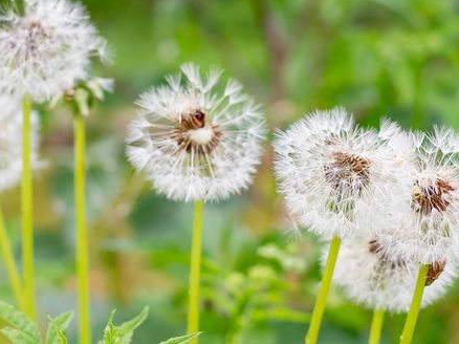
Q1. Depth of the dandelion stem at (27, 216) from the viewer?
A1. 47.2 cm

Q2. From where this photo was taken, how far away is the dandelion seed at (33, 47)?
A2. 46.2 cm

